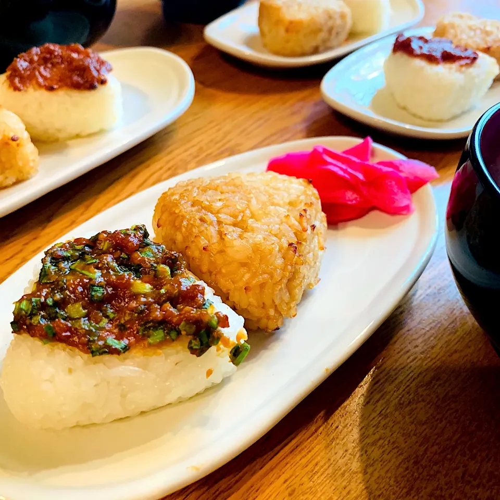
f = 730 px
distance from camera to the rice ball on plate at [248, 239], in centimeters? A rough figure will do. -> 27 centimeters
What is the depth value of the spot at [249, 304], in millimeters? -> 266 millimeters
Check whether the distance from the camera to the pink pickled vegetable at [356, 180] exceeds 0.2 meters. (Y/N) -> Y
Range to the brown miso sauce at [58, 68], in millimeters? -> 365 millimeters
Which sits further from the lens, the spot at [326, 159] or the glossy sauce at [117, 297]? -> the spot at [326, 159]
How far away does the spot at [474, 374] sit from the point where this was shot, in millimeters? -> 267 millimeters
